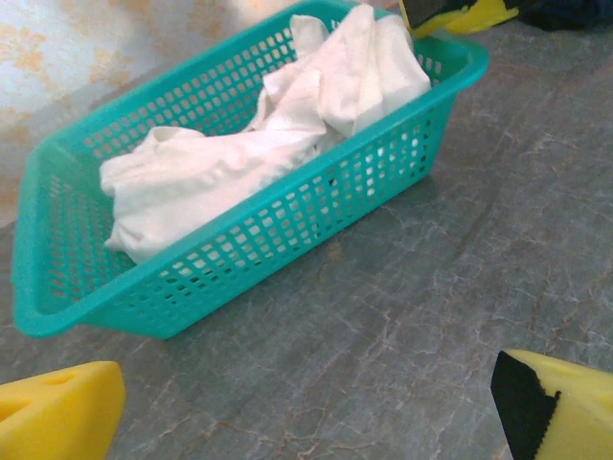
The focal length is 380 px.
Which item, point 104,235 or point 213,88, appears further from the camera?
point 213,88

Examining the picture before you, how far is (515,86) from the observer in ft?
1.25

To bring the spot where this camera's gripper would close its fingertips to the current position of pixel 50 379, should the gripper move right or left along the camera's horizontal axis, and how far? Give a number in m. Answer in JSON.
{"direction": "left", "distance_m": 0.055}

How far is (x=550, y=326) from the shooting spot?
23.2 cm

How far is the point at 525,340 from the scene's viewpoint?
0.23m

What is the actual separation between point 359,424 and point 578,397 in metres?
0.18

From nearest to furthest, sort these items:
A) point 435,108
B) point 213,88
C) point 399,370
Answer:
1. point 399,370
2. point 435,108
3. point 213,88

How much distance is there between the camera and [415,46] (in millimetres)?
299

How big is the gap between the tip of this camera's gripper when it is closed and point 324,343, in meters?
0.18

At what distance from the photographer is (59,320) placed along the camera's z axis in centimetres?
21.0

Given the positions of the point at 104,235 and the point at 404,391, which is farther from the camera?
the point at 104,235

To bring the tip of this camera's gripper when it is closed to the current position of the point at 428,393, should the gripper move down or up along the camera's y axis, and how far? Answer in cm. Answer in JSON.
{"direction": "down", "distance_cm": 6.4}

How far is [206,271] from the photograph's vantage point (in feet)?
0.87

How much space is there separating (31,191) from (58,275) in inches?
3.86

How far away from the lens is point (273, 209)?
25.3 centimetres

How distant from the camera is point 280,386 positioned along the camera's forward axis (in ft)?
0.84

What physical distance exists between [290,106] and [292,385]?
200mm

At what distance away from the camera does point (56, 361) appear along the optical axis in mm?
329

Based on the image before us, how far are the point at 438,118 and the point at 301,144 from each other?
102mm

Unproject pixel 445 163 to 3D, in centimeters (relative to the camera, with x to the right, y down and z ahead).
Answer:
(13.2, -6.2, 34.4)

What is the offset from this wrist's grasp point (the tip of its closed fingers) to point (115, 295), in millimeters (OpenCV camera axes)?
(-108, 2, 120)

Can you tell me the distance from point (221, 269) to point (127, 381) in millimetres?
124

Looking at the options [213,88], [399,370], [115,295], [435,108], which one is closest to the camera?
[115,295]

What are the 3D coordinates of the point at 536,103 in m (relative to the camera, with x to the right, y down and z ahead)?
(0.226, -0.123, 0.359)

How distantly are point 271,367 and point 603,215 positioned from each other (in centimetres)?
26.2

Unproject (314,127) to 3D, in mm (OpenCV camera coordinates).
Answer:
(9, -75, 276)

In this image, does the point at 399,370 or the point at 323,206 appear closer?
the point at 399,370
